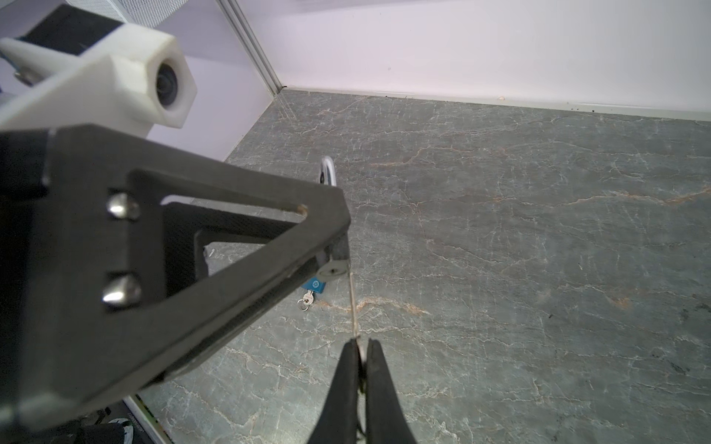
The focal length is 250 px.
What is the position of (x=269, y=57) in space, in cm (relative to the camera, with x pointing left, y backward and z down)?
(26.5, -73.2, -43.0)

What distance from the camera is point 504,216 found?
14.94 inches

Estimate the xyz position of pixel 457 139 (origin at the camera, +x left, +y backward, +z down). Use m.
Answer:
(-0.187, -0.478, -0.134)

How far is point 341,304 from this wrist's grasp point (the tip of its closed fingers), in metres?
0.300

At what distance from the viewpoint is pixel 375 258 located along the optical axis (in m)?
0.404

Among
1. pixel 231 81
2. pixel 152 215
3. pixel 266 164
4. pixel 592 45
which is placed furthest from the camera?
pixel 231 81

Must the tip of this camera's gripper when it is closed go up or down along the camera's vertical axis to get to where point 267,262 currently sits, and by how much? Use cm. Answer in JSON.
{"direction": "up", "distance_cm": 3.7}

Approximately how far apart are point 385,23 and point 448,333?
54.9cm

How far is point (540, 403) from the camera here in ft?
0.882

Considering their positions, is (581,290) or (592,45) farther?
(592,45)

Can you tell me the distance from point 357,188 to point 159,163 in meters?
0.420

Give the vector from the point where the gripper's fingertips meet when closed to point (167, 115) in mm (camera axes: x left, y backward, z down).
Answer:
(91, -25, -94)

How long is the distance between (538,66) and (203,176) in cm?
57.4

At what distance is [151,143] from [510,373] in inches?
14.66

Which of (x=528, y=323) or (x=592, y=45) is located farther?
(x=592, y=45)

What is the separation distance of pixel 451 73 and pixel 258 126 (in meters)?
0.510

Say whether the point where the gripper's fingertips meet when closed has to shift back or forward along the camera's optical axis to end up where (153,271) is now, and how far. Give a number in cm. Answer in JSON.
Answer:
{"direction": "back", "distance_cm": 2.6}

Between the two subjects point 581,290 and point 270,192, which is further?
point 581,290

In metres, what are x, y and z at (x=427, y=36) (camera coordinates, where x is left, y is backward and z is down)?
(-0.134, -0.495, -0.329)

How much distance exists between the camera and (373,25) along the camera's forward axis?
0.526m

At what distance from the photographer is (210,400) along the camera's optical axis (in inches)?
14.43

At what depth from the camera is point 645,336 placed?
27.2 centimetres

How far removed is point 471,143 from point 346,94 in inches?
13.96

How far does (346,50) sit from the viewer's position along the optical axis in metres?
0.598

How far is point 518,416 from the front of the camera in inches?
10.59

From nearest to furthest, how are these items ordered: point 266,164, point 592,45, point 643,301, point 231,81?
1. point 643,301
2. point 592,45
3. point 266,164
4. point 231,81

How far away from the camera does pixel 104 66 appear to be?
3.83 inches
